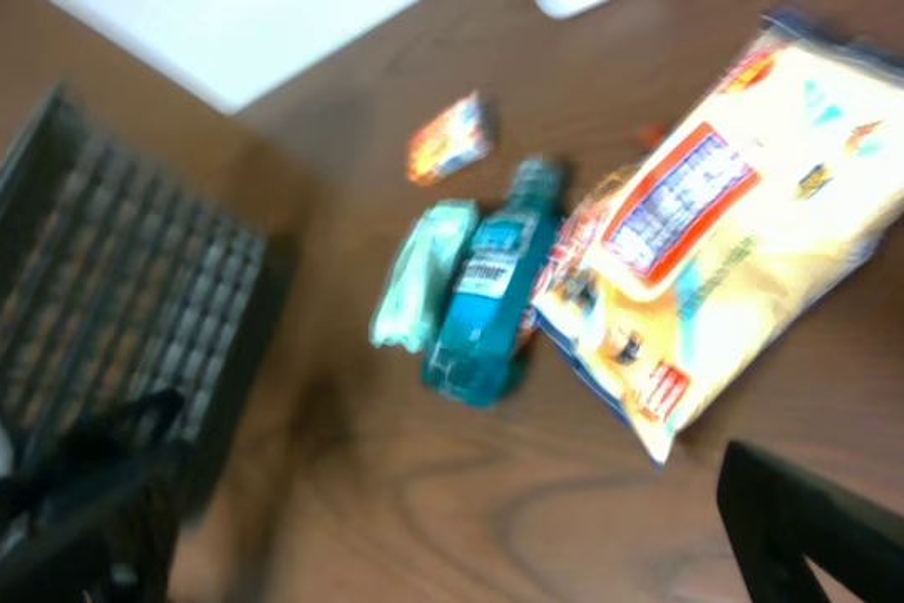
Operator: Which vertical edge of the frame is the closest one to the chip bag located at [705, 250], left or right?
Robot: Right.
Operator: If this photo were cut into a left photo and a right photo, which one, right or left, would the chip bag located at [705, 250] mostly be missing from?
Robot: Left.
